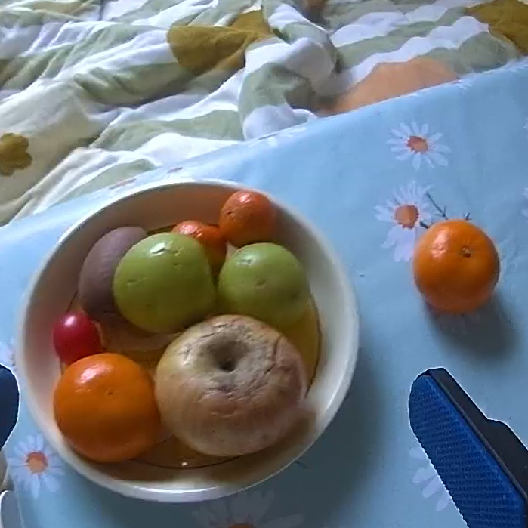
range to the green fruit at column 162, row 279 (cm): 23.0
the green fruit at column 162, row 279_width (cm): 5.2
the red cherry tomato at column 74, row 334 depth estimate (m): 0.262
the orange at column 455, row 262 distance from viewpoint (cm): 24.6
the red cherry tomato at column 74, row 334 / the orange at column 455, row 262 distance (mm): 228
